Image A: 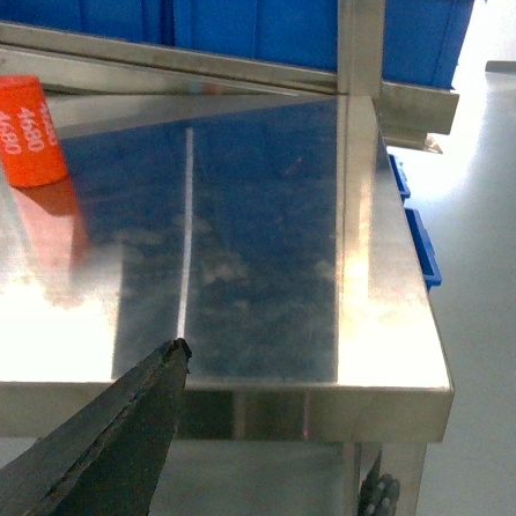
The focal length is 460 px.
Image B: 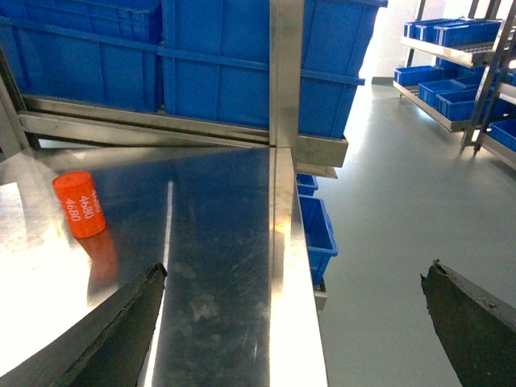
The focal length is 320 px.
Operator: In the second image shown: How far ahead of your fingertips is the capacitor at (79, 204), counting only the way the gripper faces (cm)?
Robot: Close to 29.0 centimeters.
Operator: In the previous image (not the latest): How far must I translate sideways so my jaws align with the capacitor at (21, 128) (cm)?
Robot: Roughly 26.0 centimeters to the left.
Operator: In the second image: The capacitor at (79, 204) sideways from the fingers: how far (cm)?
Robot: Probably 25.8 centimeters to the left.
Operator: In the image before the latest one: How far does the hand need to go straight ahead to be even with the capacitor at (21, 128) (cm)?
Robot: 29.1 centimeters ahead.
